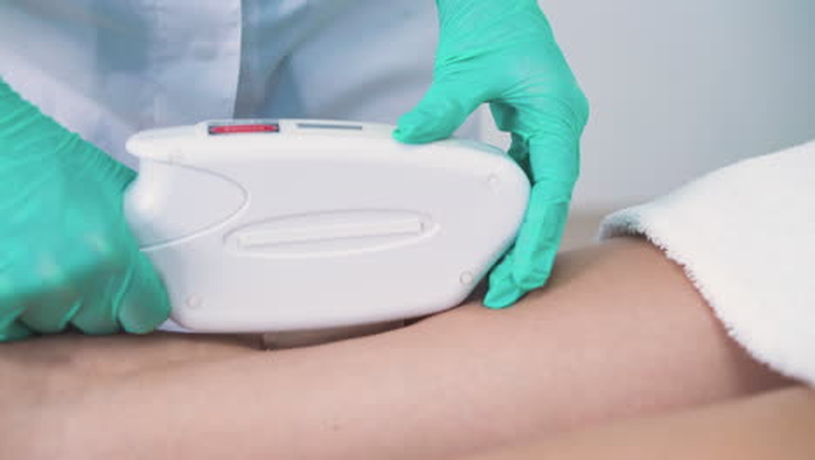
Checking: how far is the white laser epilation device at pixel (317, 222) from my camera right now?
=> About 60.8 centimeters
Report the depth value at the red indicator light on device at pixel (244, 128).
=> About 59.9 centimeters
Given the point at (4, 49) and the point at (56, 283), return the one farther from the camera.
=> The point at (4, 49)
